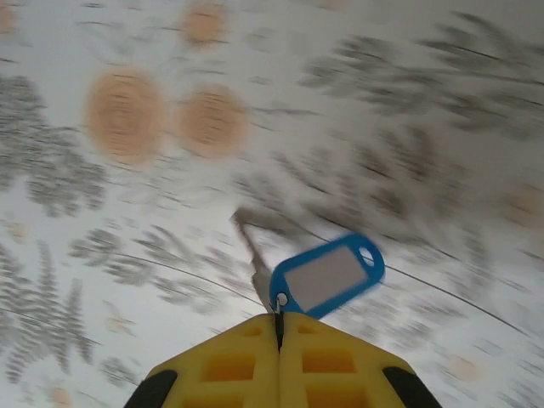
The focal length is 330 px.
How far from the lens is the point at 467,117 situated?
0.368 ft

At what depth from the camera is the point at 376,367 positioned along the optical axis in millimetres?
62

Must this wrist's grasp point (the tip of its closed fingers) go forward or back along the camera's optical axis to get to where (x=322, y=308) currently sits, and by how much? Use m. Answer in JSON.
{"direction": "forward", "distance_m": 0.025}

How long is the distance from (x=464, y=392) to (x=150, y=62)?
185 mm

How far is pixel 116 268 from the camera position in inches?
6.40

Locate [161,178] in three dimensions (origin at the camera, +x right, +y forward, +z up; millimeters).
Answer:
(-50, 147, 11)

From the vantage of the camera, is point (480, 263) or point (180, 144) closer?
point (480, 263)

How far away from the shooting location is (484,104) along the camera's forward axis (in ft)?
0.361

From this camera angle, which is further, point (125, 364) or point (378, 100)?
point (125, 364)

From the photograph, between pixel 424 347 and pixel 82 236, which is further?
pixel 82 236

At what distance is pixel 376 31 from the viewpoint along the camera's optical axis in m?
0.114

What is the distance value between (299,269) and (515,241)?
0.076 m

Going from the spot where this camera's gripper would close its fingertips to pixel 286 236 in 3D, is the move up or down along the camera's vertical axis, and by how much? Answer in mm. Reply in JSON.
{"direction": "up", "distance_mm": 22}

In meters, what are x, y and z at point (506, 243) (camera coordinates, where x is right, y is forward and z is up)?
(0.082, 0.116, -0.014)

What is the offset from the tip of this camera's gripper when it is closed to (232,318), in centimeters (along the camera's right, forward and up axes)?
(-2.0, 5.8, -1.7)

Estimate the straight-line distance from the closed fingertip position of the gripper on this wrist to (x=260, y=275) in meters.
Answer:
0.051

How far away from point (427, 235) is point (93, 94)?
15.3 centimetres

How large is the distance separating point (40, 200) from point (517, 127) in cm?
21.0

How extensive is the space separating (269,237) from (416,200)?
0.195 ft

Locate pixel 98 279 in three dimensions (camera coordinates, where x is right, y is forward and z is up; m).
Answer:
(-0.089, 0.167, -0.038)

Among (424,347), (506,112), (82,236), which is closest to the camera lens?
(506,112)

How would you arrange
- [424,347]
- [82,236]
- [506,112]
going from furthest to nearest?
[82,236] > [424,347] > [506,112]

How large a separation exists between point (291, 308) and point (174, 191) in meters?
0.072

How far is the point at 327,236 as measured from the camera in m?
0.132

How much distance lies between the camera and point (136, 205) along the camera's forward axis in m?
0.153

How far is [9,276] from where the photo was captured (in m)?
0.183

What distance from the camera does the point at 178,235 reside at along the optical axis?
150mm
